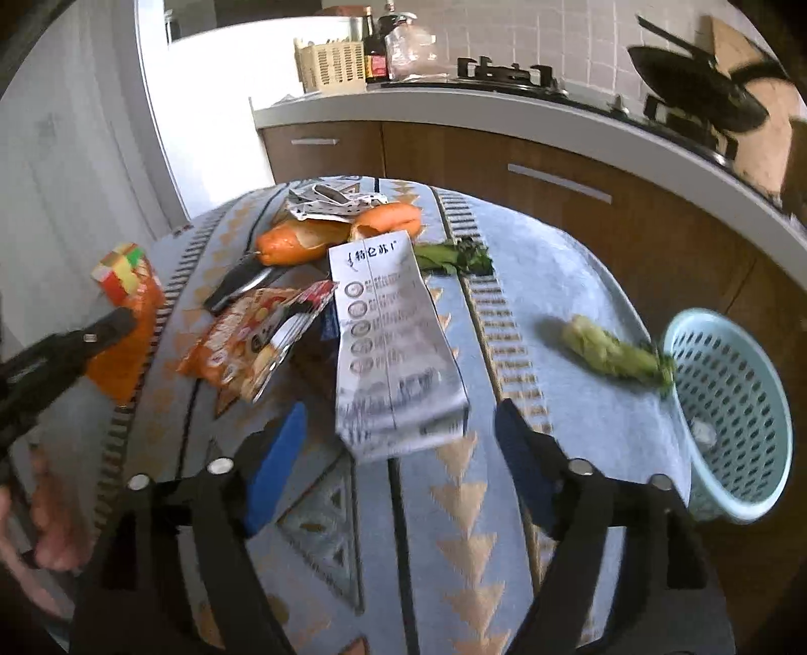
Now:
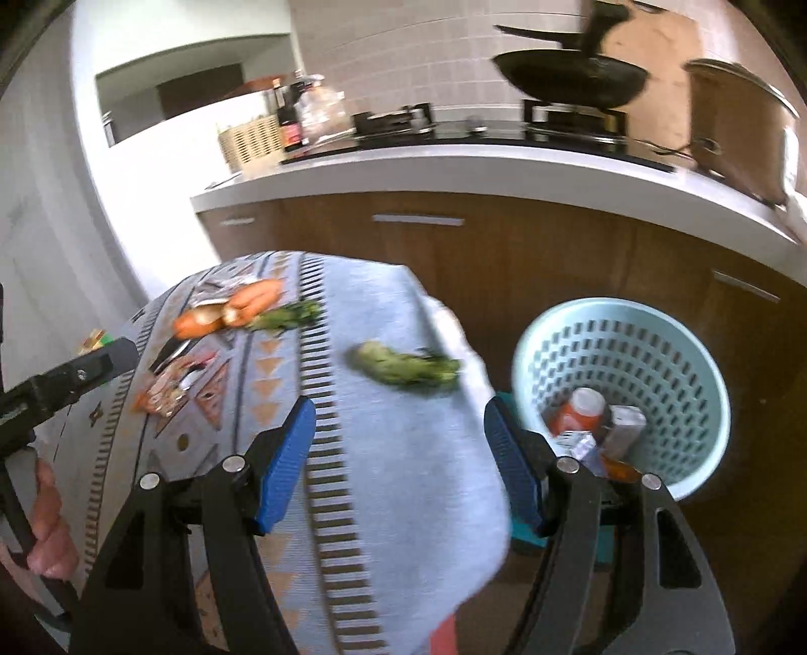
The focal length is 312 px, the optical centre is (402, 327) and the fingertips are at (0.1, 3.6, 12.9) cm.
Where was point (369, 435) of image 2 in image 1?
[590, 438]
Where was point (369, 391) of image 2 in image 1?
[577, 380]
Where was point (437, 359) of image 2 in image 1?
[660, 357]
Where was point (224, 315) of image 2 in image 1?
[350, 237]
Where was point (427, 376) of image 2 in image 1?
[649, 373]
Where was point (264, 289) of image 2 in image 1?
[409, 214]
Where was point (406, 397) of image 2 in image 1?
[617, 393]
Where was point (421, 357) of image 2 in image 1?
[647, 351]
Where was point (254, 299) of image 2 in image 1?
[400, 223]
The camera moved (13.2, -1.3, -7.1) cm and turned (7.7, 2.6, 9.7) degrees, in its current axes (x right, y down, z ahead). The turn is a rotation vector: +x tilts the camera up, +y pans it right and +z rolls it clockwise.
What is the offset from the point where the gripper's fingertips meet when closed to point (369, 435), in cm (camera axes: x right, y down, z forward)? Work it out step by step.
In image 1: (590, 438)
Lens distortion: too large to triangulate
Depth by eye ≈ 20.9 cm
Right of the camera ≈ -2.3 cm
Down from the camera ≈ 7.5 cm
Offset = (right, down, depth) − fingertips = (-2.3, 7.5, 20.9) − (0.1, 3.6, 12.9) = (-2.4, 3.9, 8.0) cm
Between the fingers? no
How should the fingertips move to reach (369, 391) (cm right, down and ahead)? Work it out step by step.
In image 1: (577, 380)
Lens distortion: too large to triangulate
Depth by eye ≈ 23.7 cm
Right of the camera = (x − centre x) × depth ÷ focal length = (369 − 402) × 23.7 ÷ 312 = -2.5 cm
Down from the camera = (y − centre y) × depth ÷ focal length = (391 − 327) × 23.7 ÷ 312 = 4.9 cm
Offset = (right, down, depth) − fingertips = (-2.5, 4.9, 23.7) − (0.1, 3.6, 12.9) = (-2.6, 1.3, 10.8) cm
Between the fingers? no
